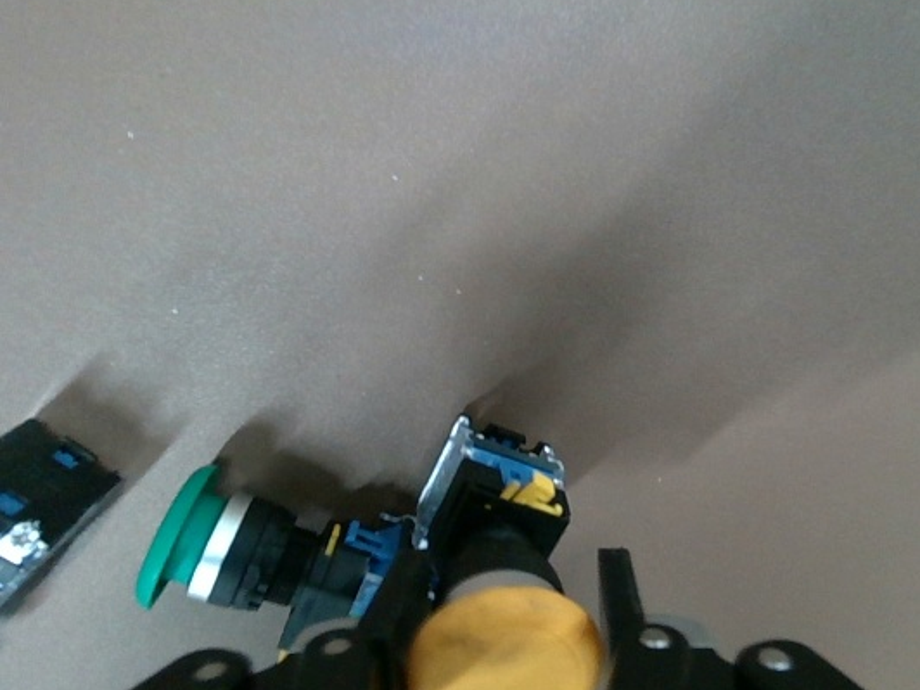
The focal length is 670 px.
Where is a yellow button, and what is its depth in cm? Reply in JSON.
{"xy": [505, 664], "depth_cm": 11.8}
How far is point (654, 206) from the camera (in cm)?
17.4
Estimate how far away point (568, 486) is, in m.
0.201
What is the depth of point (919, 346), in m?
0.191
